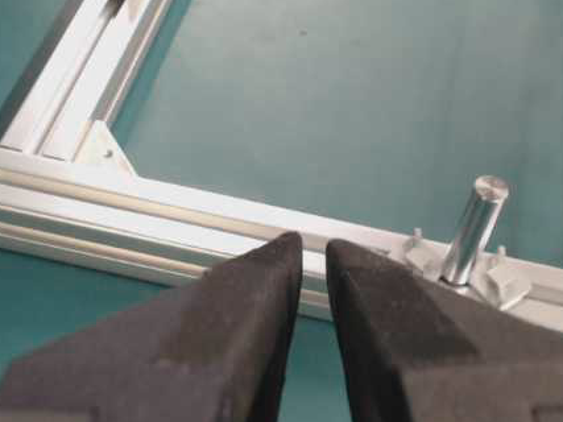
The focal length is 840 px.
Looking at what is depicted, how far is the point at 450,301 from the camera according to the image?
0.335 ft

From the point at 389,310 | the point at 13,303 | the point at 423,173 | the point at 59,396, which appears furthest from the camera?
the point at 423,173

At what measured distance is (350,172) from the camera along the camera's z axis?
0.394 meters

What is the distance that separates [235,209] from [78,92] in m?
0.098

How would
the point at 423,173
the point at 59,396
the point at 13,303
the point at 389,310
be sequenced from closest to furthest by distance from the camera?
1. the point at 59,396
2. the point at 389,310
3. the point at 13,303
4. the point at 423,173

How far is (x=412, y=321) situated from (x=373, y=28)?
383 mm

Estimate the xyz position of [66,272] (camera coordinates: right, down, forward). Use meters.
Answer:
(-0.089, 0.025, 0.347)

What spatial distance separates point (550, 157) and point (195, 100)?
0.177 m

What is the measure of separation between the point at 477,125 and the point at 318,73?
8.6cm

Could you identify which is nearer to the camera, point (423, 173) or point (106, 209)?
point (106, 209)

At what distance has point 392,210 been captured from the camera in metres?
0.382

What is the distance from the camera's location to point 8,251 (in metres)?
0.351

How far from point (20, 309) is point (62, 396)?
0.272 m

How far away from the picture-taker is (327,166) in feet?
1.295

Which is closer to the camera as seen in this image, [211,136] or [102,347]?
[102,347]

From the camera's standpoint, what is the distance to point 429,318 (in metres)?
0.097

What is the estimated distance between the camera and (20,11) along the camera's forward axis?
445 millimetres

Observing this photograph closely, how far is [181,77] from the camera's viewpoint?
424 millimetres

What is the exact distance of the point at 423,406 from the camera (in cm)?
7.4

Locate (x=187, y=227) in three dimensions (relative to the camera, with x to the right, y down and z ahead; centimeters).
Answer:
(-3.7, 0.7, 33.7)

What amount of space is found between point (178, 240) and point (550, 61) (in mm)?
244

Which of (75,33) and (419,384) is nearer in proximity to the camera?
(419,384)

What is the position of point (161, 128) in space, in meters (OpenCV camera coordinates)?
(-0.057, -0.039, 0.402)
